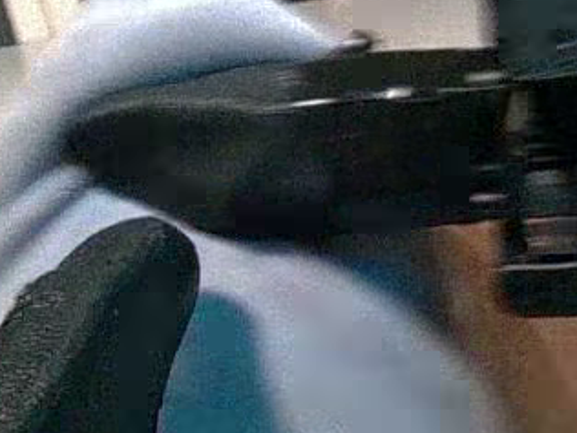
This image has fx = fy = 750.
### Range to the spot at pixel (245,388)?
~4.1 inches

### Range to the spot at pixel (50,68)?
~5.1 inches

### Range to the spot at pixel (188,207)?
~4.8 inches

### Range to the spot at pixel (125,114)?
~4.8 inches

